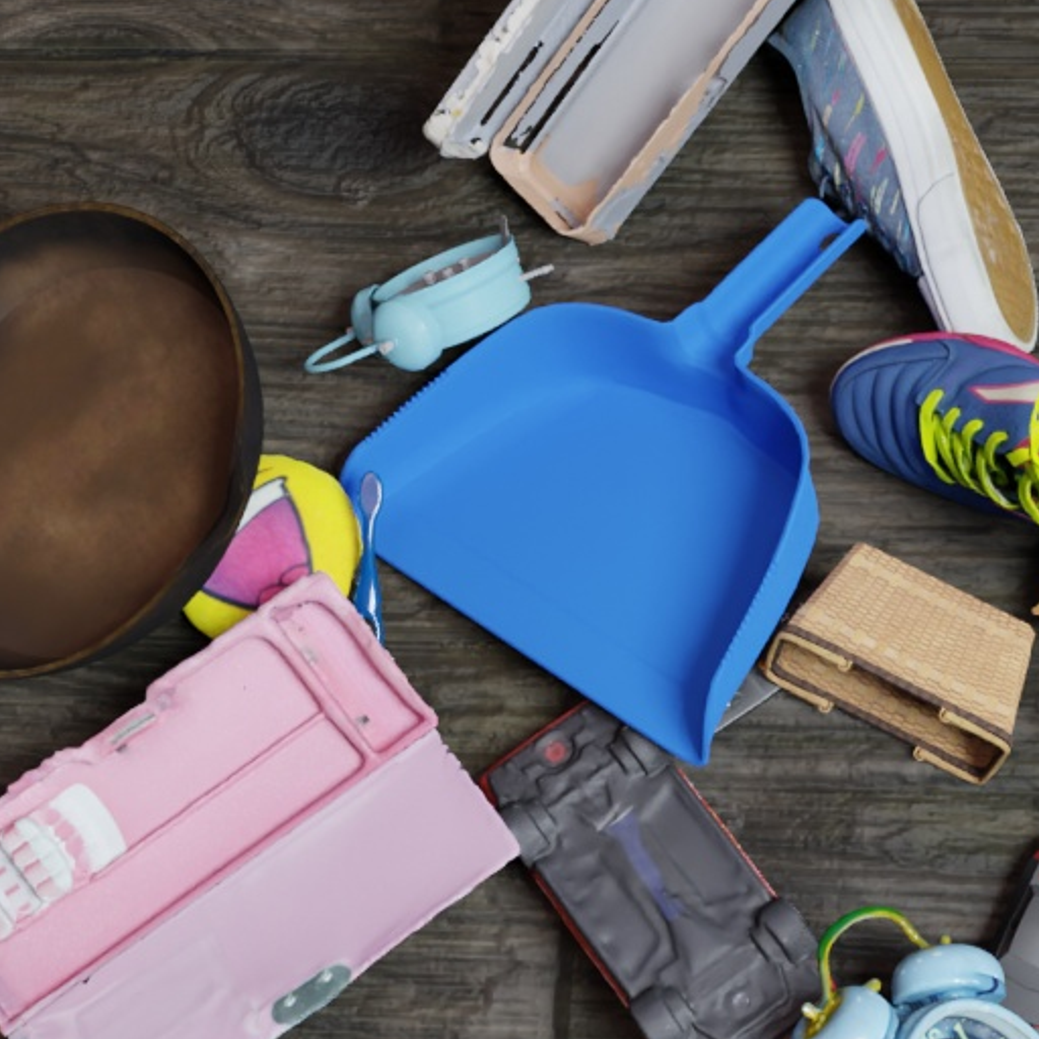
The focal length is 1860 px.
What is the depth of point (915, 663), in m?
0.803
